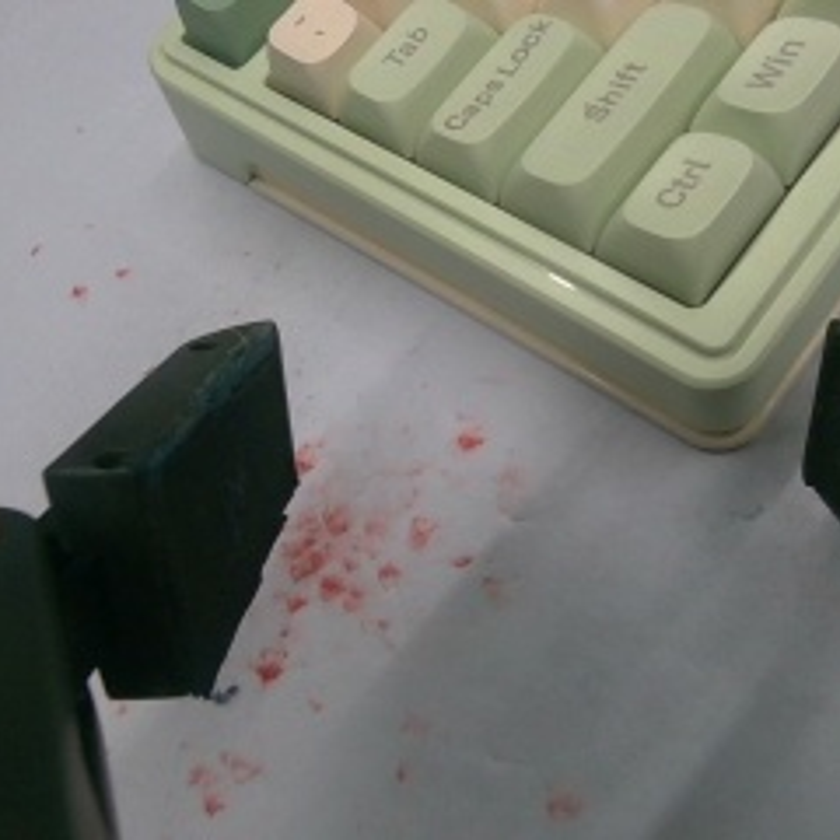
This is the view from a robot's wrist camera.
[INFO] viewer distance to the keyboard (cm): 11
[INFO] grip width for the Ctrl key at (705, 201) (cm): 2
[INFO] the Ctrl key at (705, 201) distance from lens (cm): 10
